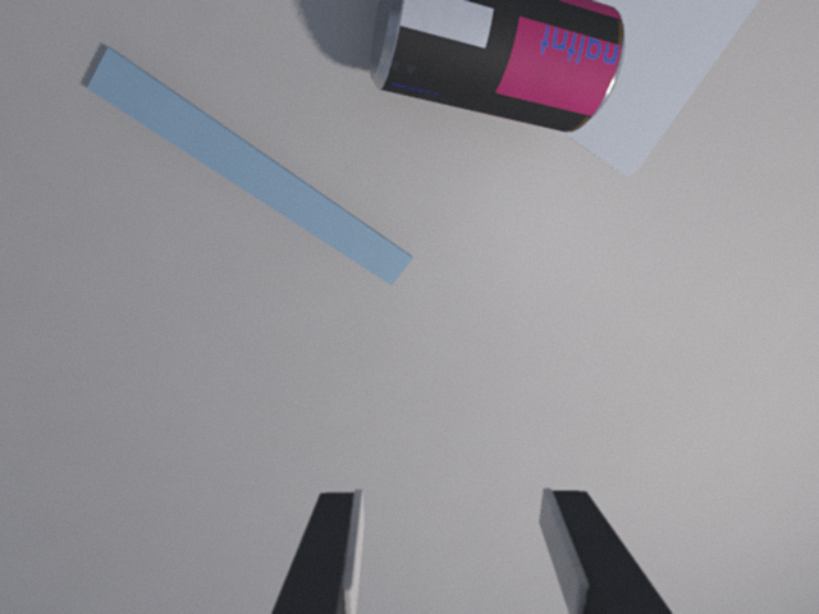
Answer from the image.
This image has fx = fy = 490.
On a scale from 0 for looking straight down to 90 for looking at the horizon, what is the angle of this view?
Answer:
28°
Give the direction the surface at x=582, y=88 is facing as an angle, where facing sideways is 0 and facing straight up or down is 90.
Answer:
71°
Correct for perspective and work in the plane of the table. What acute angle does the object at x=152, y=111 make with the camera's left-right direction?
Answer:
38°
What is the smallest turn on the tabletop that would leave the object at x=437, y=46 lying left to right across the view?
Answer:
12°
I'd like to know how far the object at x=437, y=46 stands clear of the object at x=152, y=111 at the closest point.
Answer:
7.3 cm
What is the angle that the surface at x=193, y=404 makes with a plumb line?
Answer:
90°
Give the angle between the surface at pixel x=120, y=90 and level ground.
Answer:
0°
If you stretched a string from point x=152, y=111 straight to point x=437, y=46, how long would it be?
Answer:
16.2 cm
